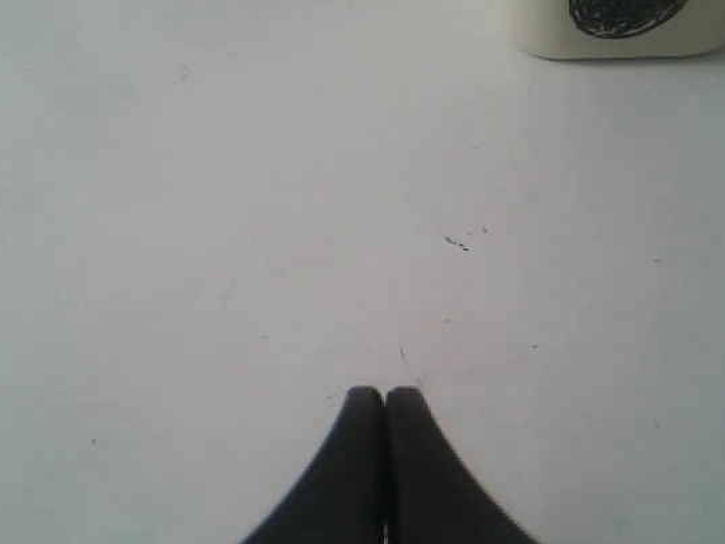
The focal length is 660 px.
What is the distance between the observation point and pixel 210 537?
235 mm

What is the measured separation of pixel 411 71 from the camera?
43.9 centimetres

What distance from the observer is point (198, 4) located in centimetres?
54.6

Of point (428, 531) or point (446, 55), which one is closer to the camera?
point (428, 531)

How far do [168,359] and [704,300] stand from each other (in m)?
0.23

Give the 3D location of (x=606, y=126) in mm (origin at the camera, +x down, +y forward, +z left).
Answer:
(-83, 376, -139)

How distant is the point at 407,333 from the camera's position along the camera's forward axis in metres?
0.29

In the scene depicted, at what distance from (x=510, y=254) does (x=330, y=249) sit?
3.46 inches

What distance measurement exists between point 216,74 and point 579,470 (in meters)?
0.36

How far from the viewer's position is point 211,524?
9.39 inches

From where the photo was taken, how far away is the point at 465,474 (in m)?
0.09

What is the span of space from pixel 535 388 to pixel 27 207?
0.964 feet

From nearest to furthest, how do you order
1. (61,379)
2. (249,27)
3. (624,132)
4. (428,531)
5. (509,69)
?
(428,531), (61,379), (624,132), (509,69), (249,27)

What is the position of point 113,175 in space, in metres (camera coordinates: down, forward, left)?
(-0.057, 0.392, 0.146)

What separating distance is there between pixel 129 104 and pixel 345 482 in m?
0.42

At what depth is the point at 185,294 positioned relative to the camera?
12.51 inches

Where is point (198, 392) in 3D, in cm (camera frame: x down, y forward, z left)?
(5.0, 27.8, 6.8)

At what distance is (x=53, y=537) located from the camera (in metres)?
0.24

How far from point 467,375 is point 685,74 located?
0.26 m

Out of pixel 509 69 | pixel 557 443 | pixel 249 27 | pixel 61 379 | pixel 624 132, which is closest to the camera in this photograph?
pixel 557 443

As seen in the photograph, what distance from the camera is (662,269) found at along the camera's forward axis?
11.75 inches

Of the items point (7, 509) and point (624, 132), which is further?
point (624, 132)
